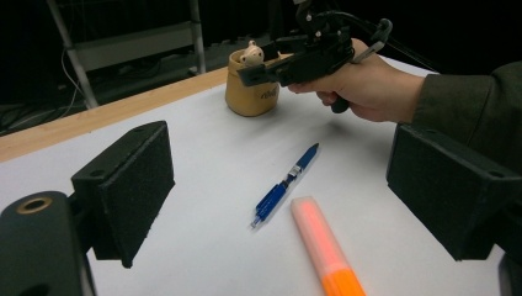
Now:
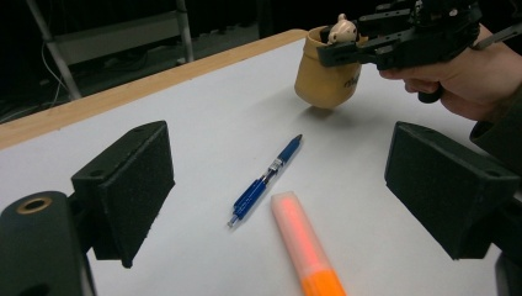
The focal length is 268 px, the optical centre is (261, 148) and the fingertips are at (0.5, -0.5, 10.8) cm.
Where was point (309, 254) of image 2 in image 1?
[328, 254]
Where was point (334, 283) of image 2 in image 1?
[353, 281]
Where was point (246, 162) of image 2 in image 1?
[265, 168]
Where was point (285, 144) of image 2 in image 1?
[303, 152]
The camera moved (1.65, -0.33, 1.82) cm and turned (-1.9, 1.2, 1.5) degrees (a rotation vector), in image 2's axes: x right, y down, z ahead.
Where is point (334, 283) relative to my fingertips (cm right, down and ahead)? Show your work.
Match in image 1: (353, 281)
Lens distortion: small
Without the rotation = (353, 281) rotated by (1.9, -1.2, -1.5) degrees = (349, 267)
Shift in y = 267 - 283 = -16 px
Pixels from centre = 267 - 148 = 119 px
Depth = (focal length * move down - pixels from centre * move ahead) / shift = (268 * (-0.33) - 119 * 1.82) / (-16) = (-88.44 - 216.58) / (-16) = -305.02 / (-16) = 19.1 cm
Right of the camera = (x - centre x) * depth / focal length = (334 - 261) * 19.1 / 268 = 5.2 cm
Down from the camera = (y - centre y) * depth / focal length = (283 - 148) * 19.1 / 268 = 9.6 cm
Offset = (right, down, depth) - fingertips = (5.2, 9.6, 19.1) - (0.5, -0.5, 10.8) = (4.7, 10.1, 8.3) cm
Is that point where the fingertips would close? no
